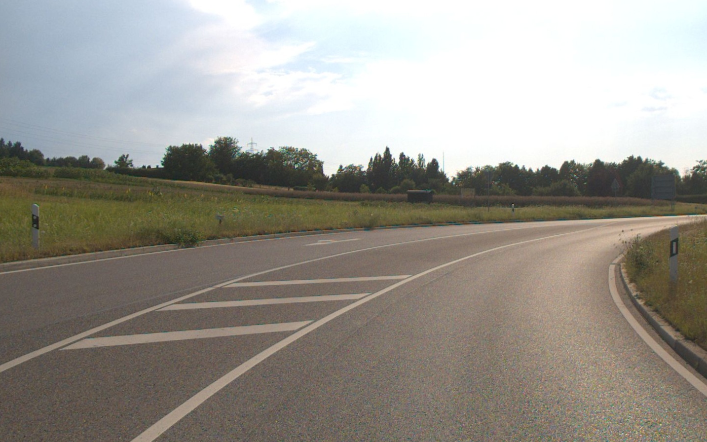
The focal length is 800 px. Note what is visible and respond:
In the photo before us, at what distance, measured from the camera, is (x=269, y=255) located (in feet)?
64.3

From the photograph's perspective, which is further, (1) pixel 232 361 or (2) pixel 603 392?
(1) pixel 232 361

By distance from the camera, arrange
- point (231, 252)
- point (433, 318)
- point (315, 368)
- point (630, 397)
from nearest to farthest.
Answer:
point (630, 397), point (315, 368), point (433, 318), point (231, 252)

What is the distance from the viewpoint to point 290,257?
62.9 ft

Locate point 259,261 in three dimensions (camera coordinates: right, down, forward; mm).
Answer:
(-2131, 860, 18114)

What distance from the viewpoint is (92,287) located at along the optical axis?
1253 centimetres

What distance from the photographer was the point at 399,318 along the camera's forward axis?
33.3 ft

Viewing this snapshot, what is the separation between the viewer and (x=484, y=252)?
2216 cm

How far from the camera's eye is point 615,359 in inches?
314

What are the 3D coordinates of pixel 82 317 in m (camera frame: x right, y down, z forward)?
(-3.27, 1.11, 9.76)

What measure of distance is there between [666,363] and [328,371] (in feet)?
10.9

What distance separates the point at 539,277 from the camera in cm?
1558

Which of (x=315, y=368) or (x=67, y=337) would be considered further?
(x=67, y=337)

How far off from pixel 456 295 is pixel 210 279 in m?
4.36

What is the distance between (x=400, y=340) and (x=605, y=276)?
8.86 metres

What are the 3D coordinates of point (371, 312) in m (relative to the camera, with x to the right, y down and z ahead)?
(0.25, 1.18, 10.87)

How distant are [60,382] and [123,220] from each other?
767 inches

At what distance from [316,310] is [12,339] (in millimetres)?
3906

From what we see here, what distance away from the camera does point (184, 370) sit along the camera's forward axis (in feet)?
22.6

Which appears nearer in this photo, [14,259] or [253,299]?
[253,299]

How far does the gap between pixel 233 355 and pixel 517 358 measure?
2765 millimetres

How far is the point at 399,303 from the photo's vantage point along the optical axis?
1175 cm

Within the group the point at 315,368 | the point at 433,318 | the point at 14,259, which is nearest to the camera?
the point at 315,368
